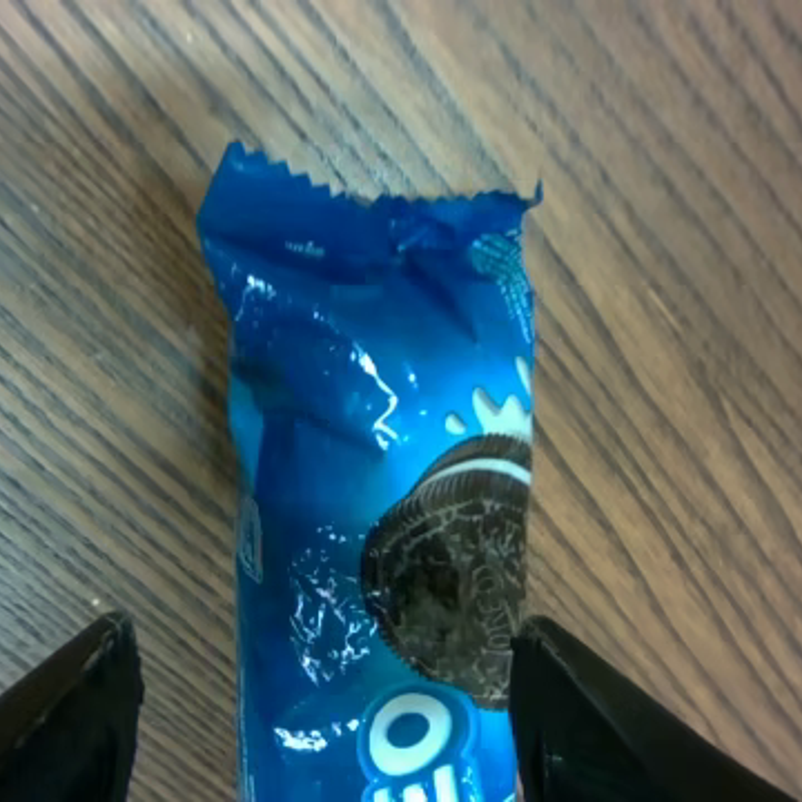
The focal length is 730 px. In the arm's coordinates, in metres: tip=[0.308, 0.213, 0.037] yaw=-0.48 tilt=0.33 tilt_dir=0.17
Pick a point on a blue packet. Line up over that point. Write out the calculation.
Blue packet: at (377, 292)
Where the gripper would land: (305, 625)
Gap right in the picture ≈ 0.011 m
Gap up in the picture ≈ 0.048 m
Picture right, in the arm's axes = (cos(yaw), sin(yaw)) = (cos(-0.48), sin(-0.48)) = (0.887, -0.462)
Picture up, in the arm's axes = (-sin(yaw), cos(yaw)) = (0.462, 0.887)
Move = gap right × picture right + gap up × picture up = 0.011 × (0.887, -0.462) + 0.048 × (0.462, 0.887) = (0.032, 0.037) m
Goal = tip + move = (0.308, 0.213) + (0.032, 0.037) = (0.340, 0.250) m
Distance to move = √(0.032² + 0.037²) = 0.049 m
Lined up before the move (within 0.02 m)? 0.049 ≥ 0.02, so no
